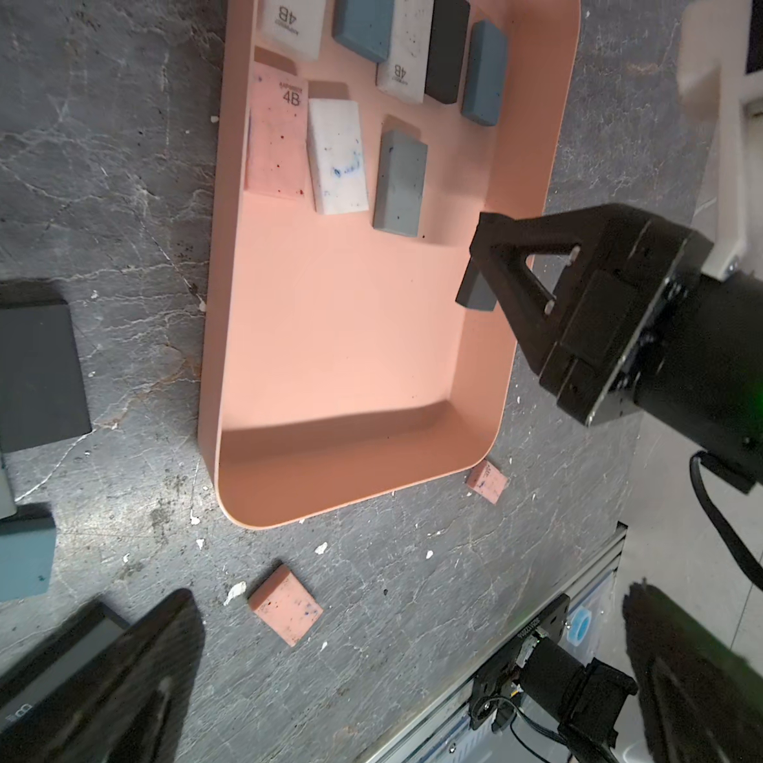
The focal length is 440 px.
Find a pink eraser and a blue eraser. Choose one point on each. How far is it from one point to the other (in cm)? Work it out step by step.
Pink eraser: at (276, 173), depth ≈ 17.6 cm
Blue eraser: at (371, 28), depth ≈ 18.9 cm
Offset in the image plane ≈ 7.5 cm
Depth offset = 18.9 − 17.6 = 1.3 cm
Total distance = √(offset in the image plane² + depth offset²) = √(7.5² + 1.3²) = 7.6 cm
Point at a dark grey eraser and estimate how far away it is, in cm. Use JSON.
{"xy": [401, 154], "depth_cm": 21.2}
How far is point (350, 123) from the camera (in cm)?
19.2
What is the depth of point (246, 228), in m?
0.181
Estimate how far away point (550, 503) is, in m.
0.480
